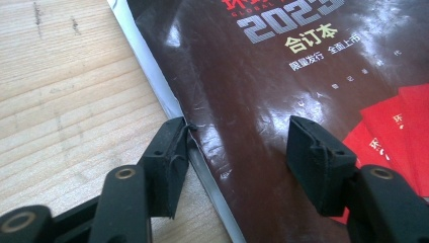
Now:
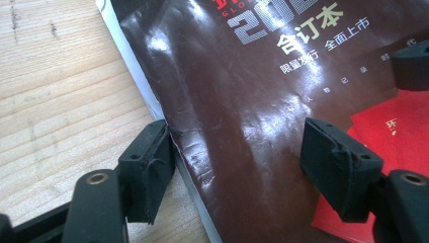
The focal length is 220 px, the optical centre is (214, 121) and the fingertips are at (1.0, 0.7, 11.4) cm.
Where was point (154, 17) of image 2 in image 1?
[167, 14]
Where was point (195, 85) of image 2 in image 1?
[210, 82]
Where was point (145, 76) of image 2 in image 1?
[162, 72]
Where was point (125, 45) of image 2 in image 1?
[140, 41]
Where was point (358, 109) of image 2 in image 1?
[366, 105]
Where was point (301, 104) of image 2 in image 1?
[312, 99]
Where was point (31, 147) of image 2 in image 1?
[59, 136]
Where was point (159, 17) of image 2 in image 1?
[172, 14]
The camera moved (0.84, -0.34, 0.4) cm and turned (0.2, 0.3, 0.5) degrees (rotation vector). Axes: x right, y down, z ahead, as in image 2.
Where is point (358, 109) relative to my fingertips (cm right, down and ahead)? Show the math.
Match in image 1: (366, 105)
Lens distortion: small
Without the rotation = (366, 105) rotated by (-0.2, -0.3, -0.5) degrees = (364, 105)
Shift in x = 364 - 358 = 6 px, too small to triangulate
Depth by eye ≈ 11.2 cm
Right of the camera = (x - centre x) * depth / focal length = (358 - 214) * 11.2 / 220 = 7.3 cm
Down from the camera = (y - centre y) * depth / focal length = (109 - 121) * 11.2 / 220 = -0.6 cm
Offset = (right, down, depth) - fingertips = (7.3, -0.6, 11.2) - (1.0, 0.7, 11.4) = (6.3, -1.3, -0.2) cm
If I closed now, would that point be between the fingertips? no
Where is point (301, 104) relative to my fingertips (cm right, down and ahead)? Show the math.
Match in image 1: (312, 99)
Lens distortion: small
Without the rotation = (312, 99) rotated by (-0.2, -0.3, -0.5) degrees = (310, 99)
Shift in x = 310 - 301 = 9 px, too small to triangulate
Depth by eye ≈ 11.1 cm
Right of the camera = (x - centre x) * depth / focal length = (301 - 214) * 11.1 / 220 = 4.4 cm
Down from the camera = (y - centre y) * depth / focal length = (104 - 121) * 11.1 / 220 = -0.9 cm
Offset = (right, down, depth) - fingertips = (4.4, -0.9, 11.1) - (1.0, 0.7, 11.4) = (3.4, -1.6, -0.3) cm
If I closed now, would that point be between the fingertips? maybe
